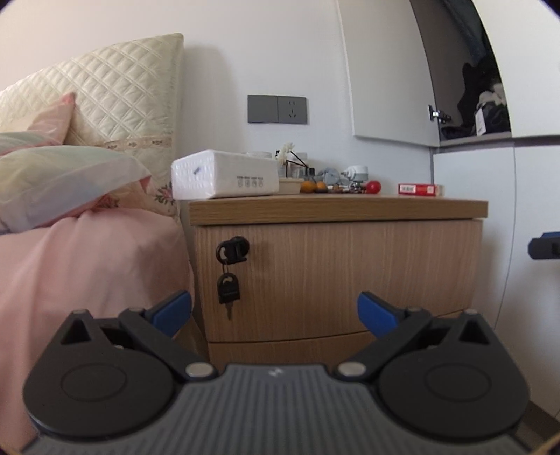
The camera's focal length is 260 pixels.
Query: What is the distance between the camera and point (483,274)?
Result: 23.1 inches.
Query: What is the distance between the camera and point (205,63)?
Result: 24.7 inches.
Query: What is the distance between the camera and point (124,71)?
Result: 18.6 inches.
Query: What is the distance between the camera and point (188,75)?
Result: 24.6 inches.
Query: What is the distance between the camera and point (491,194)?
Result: 21.5 inches.
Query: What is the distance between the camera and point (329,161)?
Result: 29.2 inches.
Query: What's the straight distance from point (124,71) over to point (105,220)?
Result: 18.3 inches.
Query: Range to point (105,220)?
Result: 11.3 inches.
